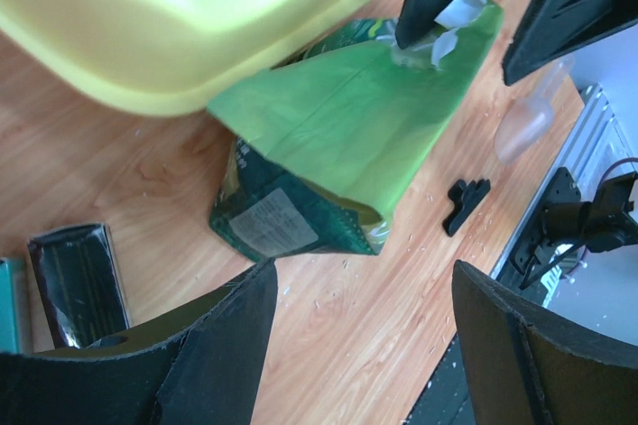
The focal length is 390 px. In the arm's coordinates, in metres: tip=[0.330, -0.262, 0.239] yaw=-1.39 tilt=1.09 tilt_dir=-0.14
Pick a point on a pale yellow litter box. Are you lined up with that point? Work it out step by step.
Pale yellow litter box: at (151, 54)
Going straight down, the gripper lands at: (231, 262)
Offset right in the picture ≈ -0.075 m
Offset up in the picture ≈ 0.108 m
Picture right, in the arm's axes = (cos(yaw), sin(yaw)) = (cos(-1.39), sin(-1.39)) = (0.180, -0.984)
Picture up, in the arm's axes = (-sin(yaw), cos(yaw)) = (0.984, 0.180)
Move = offset right · picture right + offset up · picture up = -0.075 · (0.180, -0.984) + 0.108 · (0.984, 0.180) = (0.093, 0.093) m
Goal = tip + move = (0.330, -0.262) + (0.093, 0.093) = (0.423, -0.169) m
Length of the move = √(0.093² + 0.093²) = 0.132 m
Lined up (within 0.02 m)? 0.132 ≥ 0.02, so no
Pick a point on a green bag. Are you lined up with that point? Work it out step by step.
Green bag: at (337, 117)
Going straight down, the gripper lands at: (231, 262)
Offset right in the picture ≈ 0.012 m
Offset up in the picture ≈ 0.077 m
Picture right, in the arm's axes = (cos(yaw), sin(yaw)) = (cos(-1.39), sin(-1.39)) = (0.180, -0.984)
Picture up, in the arm's axes = (-sin(yaw), cos(yaw)) = (0.984, 0.180)
Move = offset right · picture right + offset up · picture up = 0.012 · (0.180, -0.984) + 0.077 · (0.984, 0.180) = (0.078, 0.002) m
Goal = tip + move = (0.330, -0.262) + (0.078, 0.002) = (0.408, -0.260) m
Length of the move = √(0.078² + 0.002²) = 0.078 m
Lined up (within 0.02 m)? 0.078 ≥ 0.02, so no
